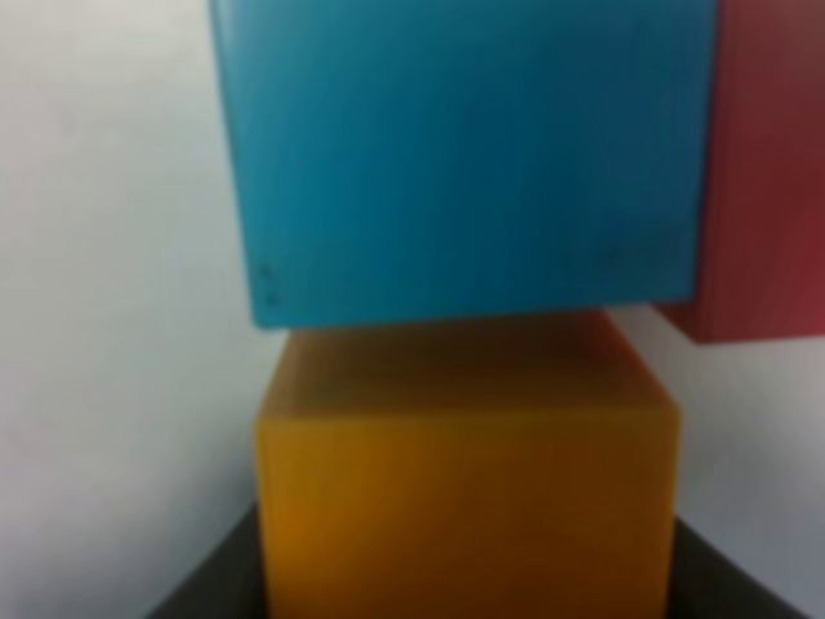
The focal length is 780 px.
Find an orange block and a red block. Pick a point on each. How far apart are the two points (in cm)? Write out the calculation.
Orange block: at (464, 503), depth ≈ 8.8 cm
Red block: at (761, 168), depth ≈ 7.3 cm
Gap in the image plane ≈ 4.3 cm
Depth gap = 8.8 - 7.3 = 1.5 cm
Straight-line distance = sqrt(gap in the image plane^2 + depth gap^2) = sqrt(4.3^2 + 1.5^2) = 4.6 cm
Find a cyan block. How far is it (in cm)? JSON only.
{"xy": [464, 154], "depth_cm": 7.2}
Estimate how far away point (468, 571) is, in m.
0.092
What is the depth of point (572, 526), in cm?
8.9
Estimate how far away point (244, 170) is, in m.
0.071
